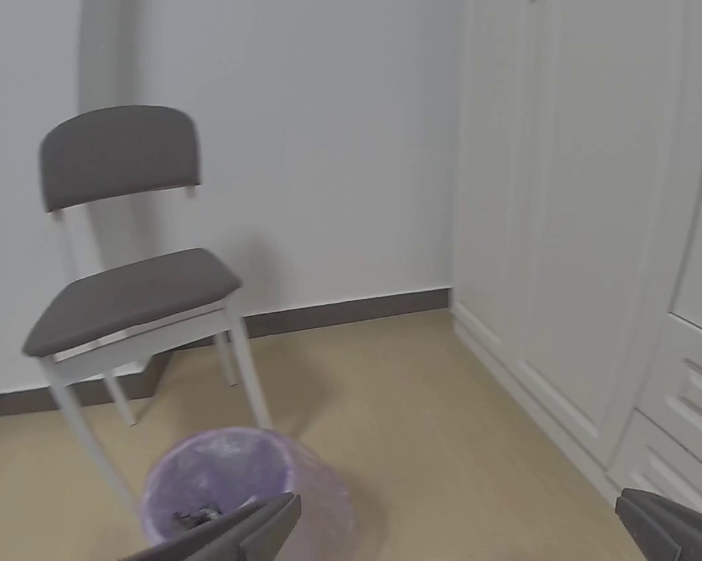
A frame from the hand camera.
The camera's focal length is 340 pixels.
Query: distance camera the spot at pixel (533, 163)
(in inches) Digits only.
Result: 25.8
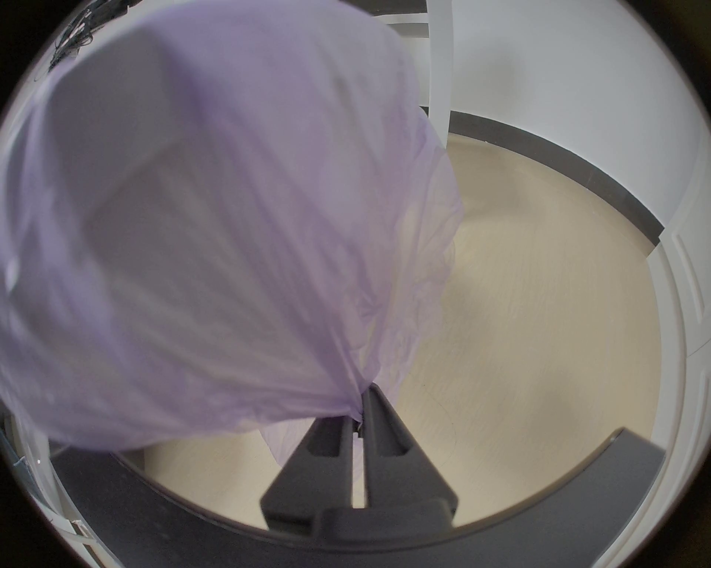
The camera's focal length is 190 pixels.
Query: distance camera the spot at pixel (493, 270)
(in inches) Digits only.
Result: 10.0
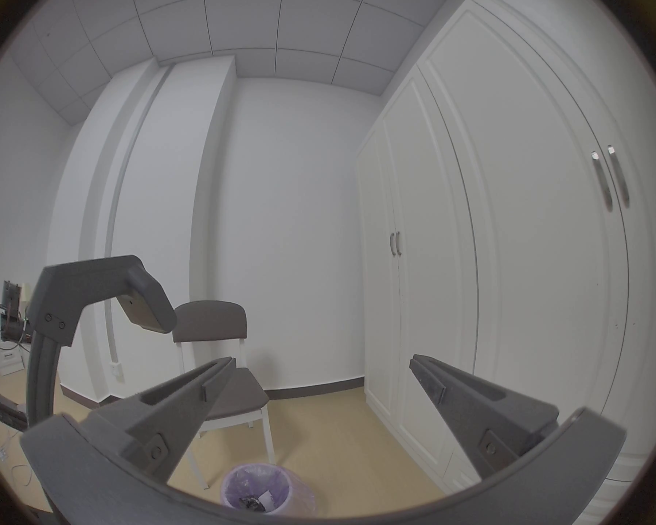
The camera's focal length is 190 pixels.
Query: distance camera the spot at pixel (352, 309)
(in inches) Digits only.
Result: 55.3
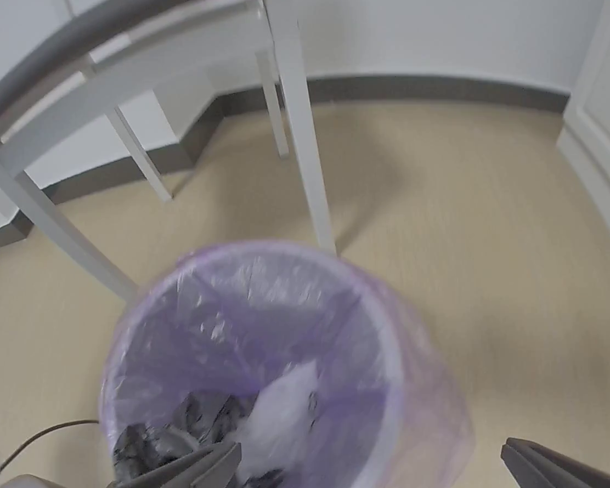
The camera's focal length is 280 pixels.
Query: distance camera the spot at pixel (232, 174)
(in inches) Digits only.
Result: 30.0
